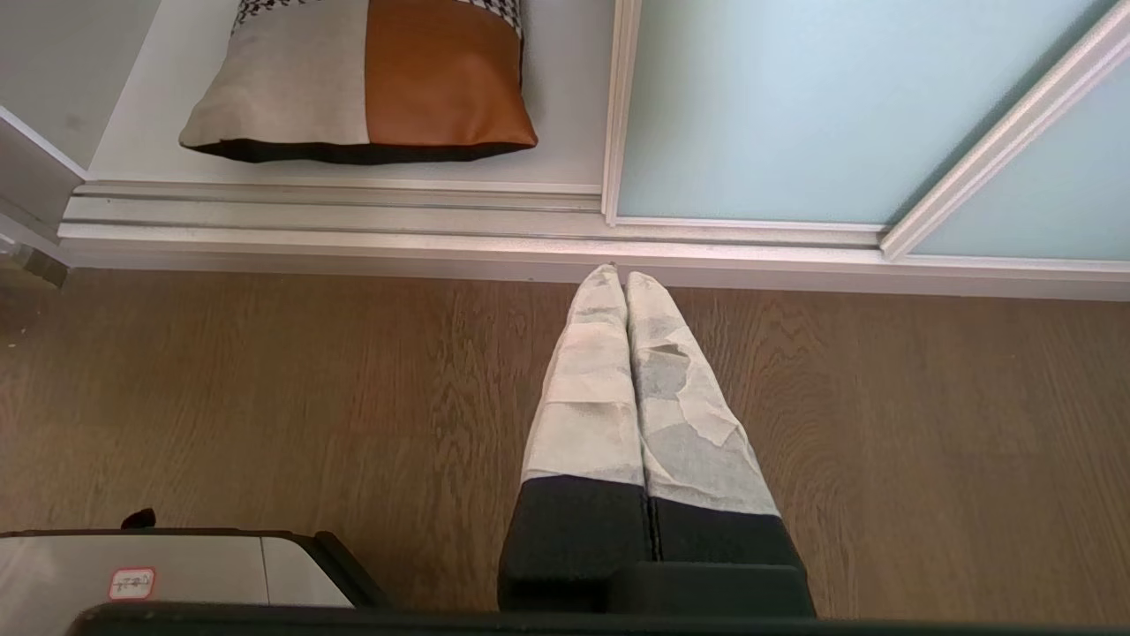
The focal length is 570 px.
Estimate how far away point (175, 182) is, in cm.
77.3
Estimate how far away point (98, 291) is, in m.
0.789
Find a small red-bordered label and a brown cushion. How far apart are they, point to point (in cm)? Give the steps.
Small red-bordered label: pixel (131, 581), depth ≈ 42.7 cm
Brown cushion: pixel (363, 80), depth ≈ 68.4 cm
Gap in the image plane ≈ 49.4 cm
Depth gap = 68.4 - 42.7 = 25.7 cm
Distance = sqrt(gap in the image plane^2 + depth gap^2) = sqrt(49.4^2 + 25.7^2) = 55.7 cm
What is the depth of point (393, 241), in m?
0.743
